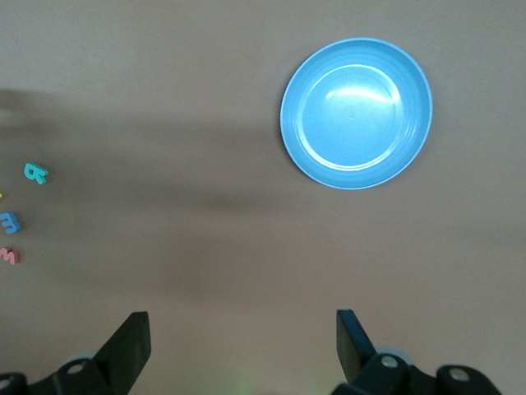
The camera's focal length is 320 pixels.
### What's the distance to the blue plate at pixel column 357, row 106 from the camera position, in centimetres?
43.6 cm.

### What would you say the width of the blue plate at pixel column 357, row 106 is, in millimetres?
195 mm.

